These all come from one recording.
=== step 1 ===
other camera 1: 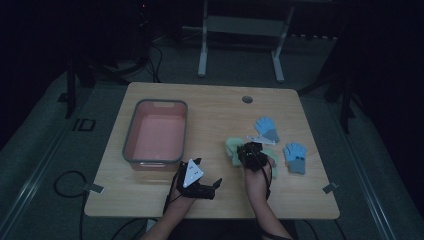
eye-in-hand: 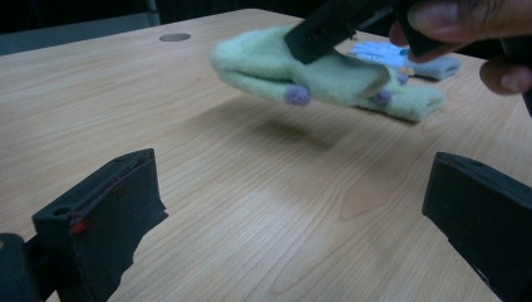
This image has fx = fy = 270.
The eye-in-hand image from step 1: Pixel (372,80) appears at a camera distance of 17.0 cm.
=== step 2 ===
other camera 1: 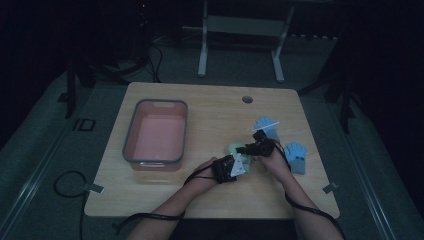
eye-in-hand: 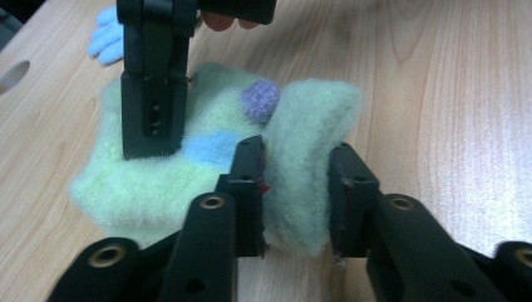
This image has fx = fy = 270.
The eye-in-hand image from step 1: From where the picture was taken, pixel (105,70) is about 32.8 cm away.
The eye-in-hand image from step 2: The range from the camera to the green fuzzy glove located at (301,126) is 9.1 cm.
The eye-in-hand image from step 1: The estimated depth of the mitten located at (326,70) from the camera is 17.2 cm.
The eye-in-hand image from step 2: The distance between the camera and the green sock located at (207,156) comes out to 10.1 cm.
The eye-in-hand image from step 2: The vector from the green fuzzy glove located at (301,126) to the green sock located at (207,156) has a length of 3.6 cm.
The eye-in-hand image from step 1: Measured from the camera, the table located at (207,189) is 17.6 cm away.
